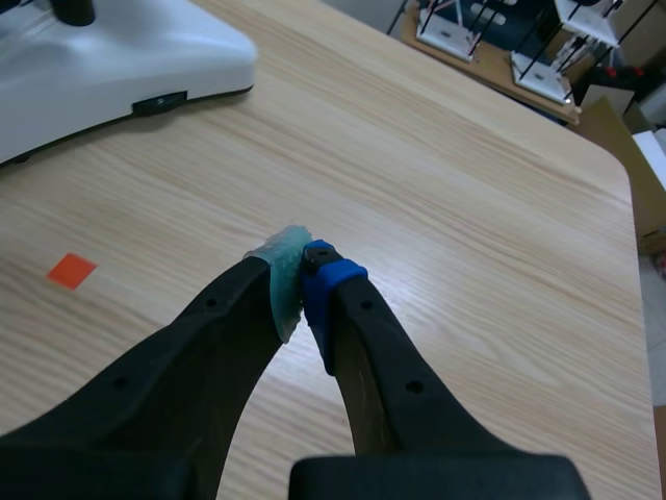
Q: Camera-to-point at x=362, y=34 range?
a: 13 cm b: 46 cm c: 24 cm
A: b
Q: Between the point at x=574, y=322 and the point at x=76, y=328, which is nearer the lens?
a: the point at x=574, y=322 b: the point at x=76, y=328
A: b
Q: Does the point at x=171, y=298 or the point at x=195, y=181 sit farther from the camera?
a: the point at x=171, y=298 b: the point at x=195, y=181
A: b
Q: Is the point at x=513, y=27 nearer to the camera than the point at x=579, y=444, or the other way round?
a: the point at x=579, y=444 b: the point at x=513, y=27
A: a
Q: How long would a straight line from the point at x=579, y=444 to the point at x=76, y=328 be?
a: 59 cm b: 34 cm
A: b
